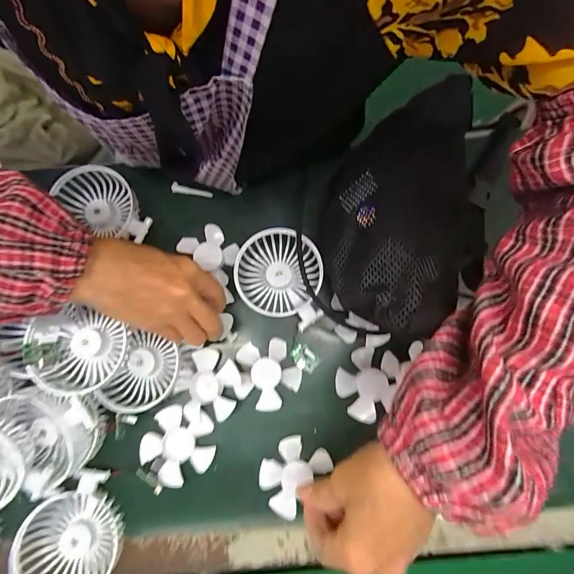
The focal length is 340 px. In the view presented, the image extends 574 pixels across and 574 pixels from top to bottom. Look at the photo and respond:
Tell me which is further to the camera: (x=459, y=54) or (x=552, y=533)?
(x=552, y=533)

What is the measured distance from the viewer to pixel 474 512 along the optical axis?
0.558ft

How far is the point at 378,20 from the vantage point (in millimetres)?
190

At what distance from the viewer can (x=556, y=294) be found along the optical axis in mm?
179

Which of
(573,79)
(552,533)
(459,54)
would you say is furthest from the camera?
(552,533)

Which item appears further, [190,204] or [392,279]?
[190,204]

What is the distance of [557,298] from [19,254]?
31.2 centimetres

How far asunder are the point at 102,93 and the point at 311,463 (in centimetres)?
35.3

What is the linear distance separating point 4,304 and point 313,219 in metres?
0.28

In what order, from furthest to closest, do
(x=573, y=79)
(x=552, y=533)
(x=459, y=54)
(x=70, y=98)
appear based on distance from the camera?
(x=552, y=533) > (x=70, y=98) > (x=459, y=54) > (x=573, y=79)

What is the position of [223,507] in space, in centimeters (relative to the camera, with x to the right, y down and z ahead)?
(-6.3, 21.8, 33.4)

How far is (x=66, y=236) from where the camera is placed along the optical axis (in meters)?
0.23

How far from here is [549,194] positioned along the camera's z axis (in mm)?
237

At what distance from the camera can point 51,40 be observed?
18.8 cm

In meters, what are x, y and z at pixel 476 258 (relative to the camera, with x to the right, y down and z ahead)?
(0.183, -0.028, 0.327)

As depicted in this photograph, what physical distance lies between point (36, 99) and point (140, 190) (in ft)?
2.34

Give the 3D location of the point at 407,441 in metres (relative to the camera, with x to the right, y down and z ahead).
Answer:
(0.070, 0.090, 0.196)

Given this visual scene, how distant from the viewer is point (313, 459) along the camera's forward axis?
337 millimetres

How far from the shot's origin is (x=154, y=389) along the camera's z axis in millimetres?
353

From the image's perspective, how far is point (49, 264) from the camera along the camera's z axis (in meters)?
0.22

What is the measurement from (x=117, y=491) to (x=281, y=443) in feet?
0.55

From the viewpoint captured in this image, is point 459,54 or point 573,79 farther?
point 459,54

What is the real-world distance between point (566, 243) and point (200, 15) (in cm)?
23.6
